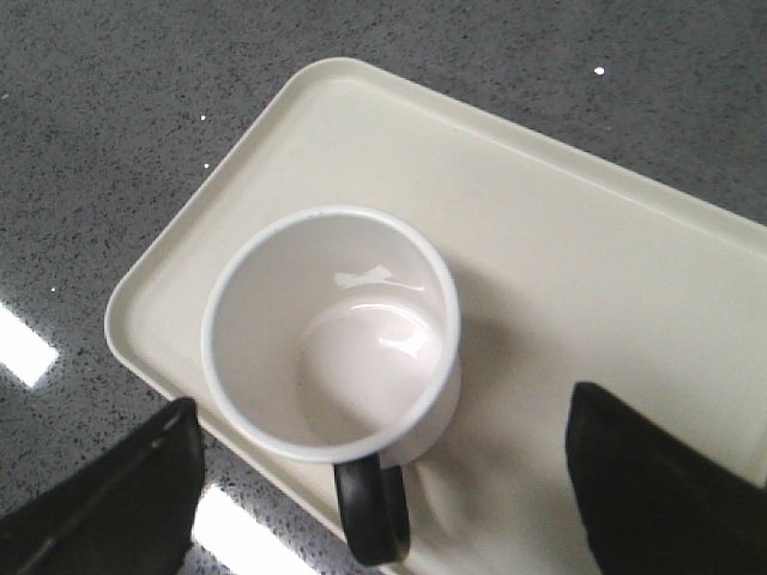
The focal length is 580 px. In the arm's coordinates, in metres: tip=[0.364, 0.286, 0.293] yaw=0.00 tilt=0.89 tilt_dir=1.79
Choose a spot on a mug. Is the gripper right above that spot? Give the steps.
Mug: pixel (331, 324)
Spot straight below the gripper: (486, 517)
Gap right in the picture ≈ -0.066 m
Gap up in the picture ≈ 0.092 m
Picture right, in the arm's axes = (cos(yaw), sin(yaw)) = (cos(0.00), sin(0.00)) = (1.000, 0.000)
Picture up, in the arm's axes = (-sin(yaw), cos(yaw)) = (0.000, 1.000)
Move = gap right · picture right + gap up · picture up = -0.066 · (1.000, 0.000) + 0.092 · (0.000, 1.000) = (-0.066, 0.092) m
New position = tip + move = (0.364, 0.286) + (-0.066, 0.092) = (0.298, 0.378) m
Length of the move = √((-0.066)² + 0.092²) = 0.113 m
Lined up (within 0.02 m)? 0.113 ≥ 0.02, so no
